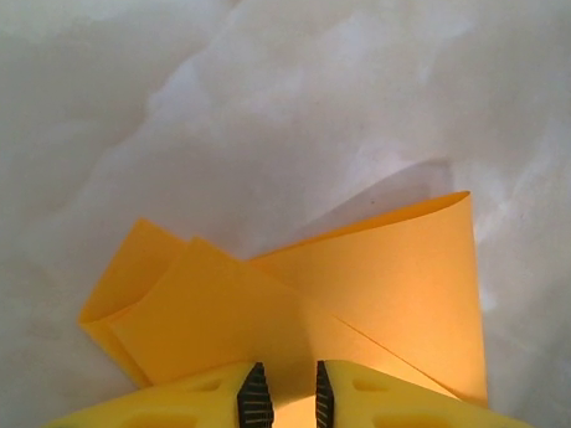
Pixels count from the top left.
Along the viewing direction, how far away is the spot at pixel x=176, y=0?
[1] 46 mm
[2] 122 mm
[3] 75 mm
[3]

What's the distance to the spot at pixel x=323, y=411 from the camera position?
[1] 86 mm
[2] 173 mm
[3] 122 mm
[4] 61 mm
[1]

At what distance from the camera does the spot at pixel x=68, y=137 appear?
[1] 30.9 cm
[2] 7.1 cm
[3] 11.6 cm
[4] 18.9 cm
[2]

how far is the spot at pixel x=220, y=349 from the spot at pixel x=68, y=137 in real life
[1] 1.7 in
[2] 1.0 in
[1]

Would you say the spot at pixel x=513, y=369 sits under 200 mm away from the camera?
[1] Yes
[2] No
[1]

